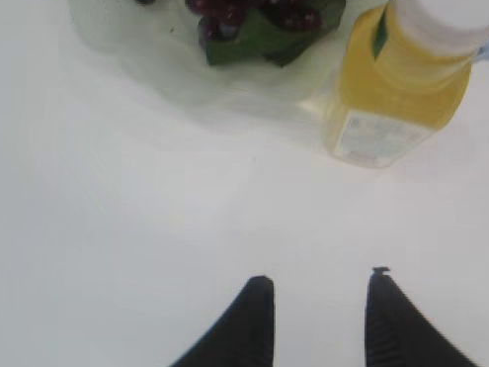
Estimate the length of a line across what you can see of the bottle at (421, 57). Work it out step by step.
True size ≈ 5.9 cm
Opposite edges: (356, 21), (467, 83)
Size in the image = √((467 − 356)² + (83 − 21)²) = 127 px
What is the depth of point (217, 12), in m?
0.30
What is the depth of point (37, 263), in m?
0.34
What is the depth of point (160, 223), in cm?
34.4
